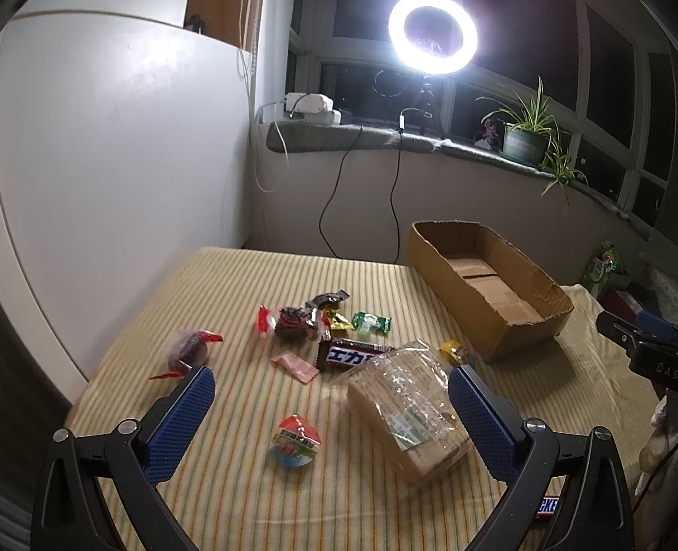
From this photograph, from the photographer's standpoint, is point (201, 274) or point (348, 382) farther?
point (201, 274)

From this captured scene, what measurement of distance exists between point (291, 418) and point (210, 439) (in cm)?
7.2

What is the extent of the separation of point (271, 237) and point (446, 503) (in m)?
0.724

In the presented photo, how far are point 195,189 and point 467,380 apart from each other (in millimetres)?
499

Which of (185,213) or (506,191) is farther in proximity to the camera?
(506,191)

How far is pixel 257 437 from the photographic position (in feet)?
0.628

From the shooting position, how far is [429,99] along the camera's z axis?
649 mm

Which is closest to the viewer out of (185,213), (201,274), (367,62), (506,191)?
(201,274)

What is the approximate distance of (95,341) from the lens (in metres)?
0.226

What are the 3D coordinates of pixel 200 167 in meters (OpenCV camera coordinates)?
(-0.251, -0.200, 0.438)

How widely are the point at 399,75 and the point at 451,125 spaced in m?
0.365

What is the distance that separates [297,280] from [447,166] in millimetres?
501

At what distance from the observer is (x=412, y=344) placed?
0.242 metres

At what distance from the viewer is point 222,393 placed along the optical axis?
222 millimetres

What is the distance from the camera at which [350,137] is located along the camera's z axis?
614 millimetres

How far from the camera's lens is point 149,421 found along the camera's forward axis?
61mm

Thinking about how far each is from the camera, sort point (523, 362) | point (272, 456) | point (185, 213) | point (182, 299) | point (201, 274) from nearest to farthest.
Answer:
point (272, 456), point (523, 362), point (182, 299), point (201, 274), point (185, 213)

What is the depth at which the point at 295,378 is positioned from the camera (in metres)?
0.250

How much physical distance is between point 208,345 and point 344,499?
0.204m

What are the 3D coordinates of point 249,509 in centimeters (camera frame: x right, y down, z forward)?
(-6.3, 16.5, 13.8)

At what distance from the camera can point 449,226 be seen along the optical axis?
465mm

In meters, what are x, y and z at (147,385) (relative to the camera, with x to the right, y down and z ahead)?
(-0.186, 0.106, 0.210)
